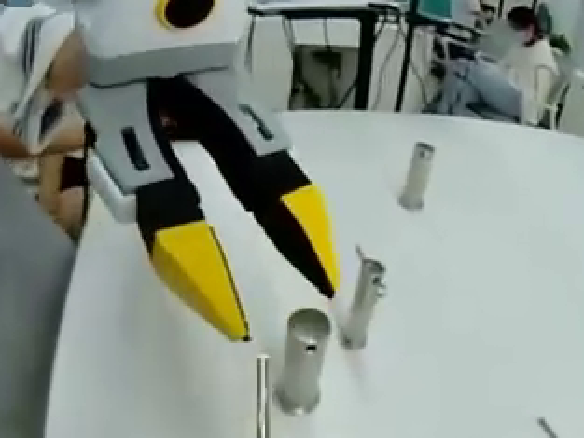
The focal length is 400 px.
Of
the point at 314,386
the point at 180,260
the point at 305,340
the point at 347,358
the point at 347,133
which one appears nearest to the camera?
the point at 180,260

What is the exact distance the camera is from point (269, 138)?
7.34 inches

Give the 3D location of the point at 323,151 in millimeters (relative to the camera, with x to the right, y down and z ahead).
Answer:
(39, -81, 473)

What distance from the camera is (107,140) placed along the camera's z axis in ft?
0.489

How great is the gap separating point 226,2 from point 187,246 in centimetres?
10.9

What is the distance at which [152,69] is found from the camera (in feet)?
0.548

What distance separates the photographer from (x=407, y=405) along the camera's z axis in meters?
0.204

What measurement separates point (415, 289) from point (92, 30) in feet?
0.863

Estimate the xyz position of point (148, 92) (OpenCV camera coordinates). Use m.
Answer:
(-0.065, -0.062, 0.173)

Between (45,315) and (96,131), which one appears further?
(45,315)

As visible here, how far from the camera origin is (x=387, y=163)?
463 mm

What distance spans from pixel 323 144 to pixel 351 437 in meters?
0.370

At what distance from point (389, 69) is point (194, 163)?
182.7 cm

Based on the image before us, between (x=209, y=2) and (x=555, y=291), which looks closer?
(x=209, y=2)

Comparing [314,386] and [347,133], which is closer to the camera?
[314,386]

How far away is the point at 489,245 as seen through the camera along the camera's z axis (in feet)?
1.125

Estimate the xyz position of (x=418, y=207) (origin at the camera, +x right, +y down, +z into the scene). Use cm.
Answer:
(12.5, -1.4, 37.9)

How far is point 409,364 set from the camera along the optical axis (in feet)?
0.748

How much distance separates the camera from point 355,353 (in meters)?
0.233

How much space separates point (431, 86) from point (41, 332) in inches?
92.42

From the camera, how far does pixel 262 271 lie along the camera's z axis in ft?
0.953

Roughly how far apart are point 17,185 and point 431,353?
13.19 inches

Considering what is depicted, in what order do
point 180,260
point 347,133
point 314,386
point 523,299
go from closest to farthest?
point 180,260 → point 314,386 → point 523,299 → point 347,133
